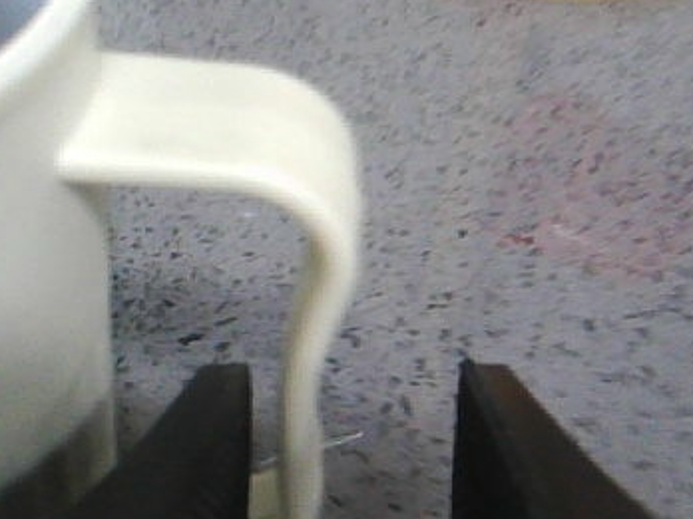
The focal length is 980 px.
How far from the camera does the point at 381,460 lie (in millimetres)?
166

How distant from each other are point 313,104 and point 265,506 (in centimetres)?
6.0

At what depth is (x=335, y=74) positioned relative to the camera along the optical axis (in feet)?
0.823

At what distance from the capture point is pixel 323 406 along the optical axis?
17.2 cm

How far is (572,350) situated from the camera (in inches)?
7.35

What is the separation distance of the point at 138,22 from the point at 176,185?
191 mm

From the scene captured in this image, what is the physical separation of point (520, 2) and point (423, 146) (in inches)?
3.21

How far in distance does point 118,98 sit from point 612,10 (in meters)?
0.229

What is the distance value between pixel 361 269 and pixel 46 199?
0.117 meters

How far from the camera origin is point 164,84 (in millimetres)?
91

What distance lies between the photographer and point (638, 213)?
8.59 inches

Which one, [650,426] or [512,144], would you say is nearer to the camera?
[650,426]

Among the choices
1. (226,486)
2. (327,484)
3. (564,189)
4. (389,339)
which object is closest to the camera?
(226,486)

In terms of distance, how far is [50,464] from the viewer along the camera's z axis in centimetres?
10.7

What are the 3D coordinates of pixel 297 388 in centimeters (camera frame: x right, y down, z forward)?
(-0.5, 1.4, 10.8)

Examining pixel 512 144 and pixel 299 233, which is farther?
pixel 512 144

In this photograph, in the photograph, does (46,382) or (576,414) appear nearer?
(46,382)

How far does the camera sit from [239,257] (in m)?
0.198

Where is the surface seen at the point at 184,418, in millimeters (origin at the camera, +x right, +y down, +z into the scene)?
(-16, 16, 97)

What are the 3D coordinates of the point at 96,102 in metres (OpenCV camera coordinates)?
(-0.022, -0.014, 0.088)

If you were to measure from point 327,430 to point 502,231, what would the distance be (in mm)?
65

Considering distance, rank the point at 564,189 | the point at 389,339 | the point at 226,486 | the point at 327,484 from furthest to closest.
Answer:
the point at 564,189, the point at 389,339, the point at 327,484, the point at 226,486

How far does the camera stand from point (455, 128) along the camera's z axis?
9.34 inches
